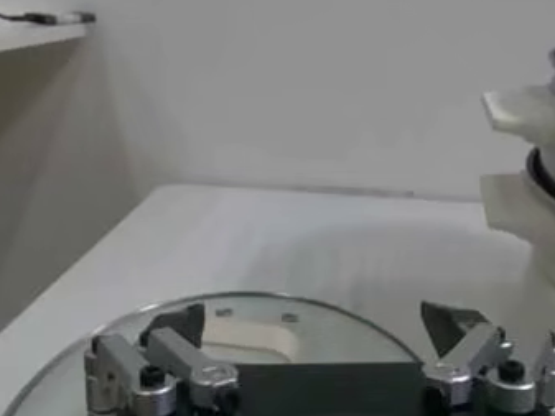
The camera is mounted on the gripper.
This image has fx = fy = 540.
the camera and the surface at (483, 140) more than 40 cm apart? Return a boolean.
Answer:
true
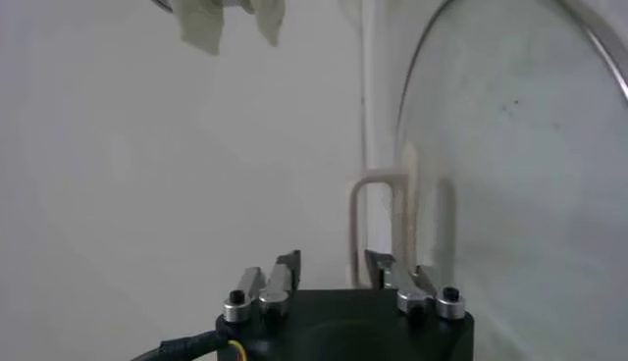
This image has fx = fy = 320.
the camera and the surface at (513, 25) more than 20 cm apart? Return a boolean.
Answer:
false
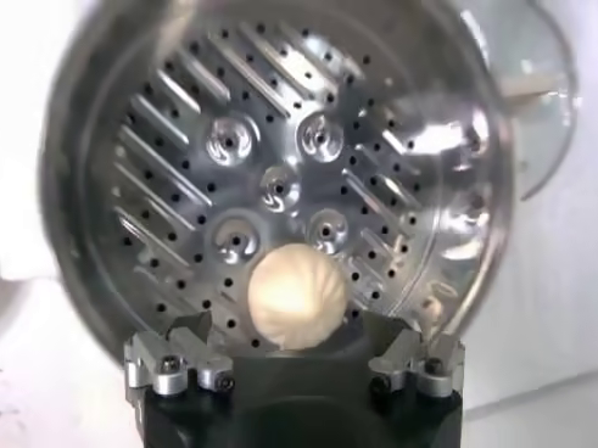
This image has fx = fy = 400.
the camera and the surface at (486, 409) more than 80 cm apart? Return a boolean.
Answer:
false
